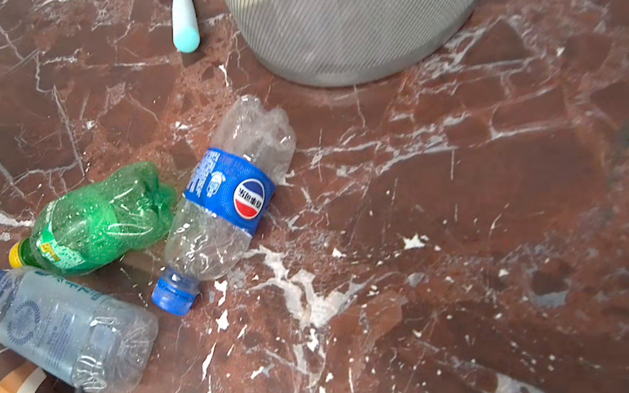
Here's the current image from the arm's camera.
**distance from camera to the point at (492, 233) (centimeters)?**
27.0 cm

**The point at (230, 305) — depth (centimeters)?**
27.6 cm

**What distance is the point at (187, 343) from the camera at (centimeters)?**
26.9 cm

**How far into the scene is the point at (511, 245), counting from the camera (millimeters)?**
266 mm

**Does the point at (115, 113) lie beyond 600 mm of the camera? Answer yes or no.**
No

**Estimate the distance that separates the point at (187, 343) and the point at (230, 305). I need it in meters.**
0.041 m

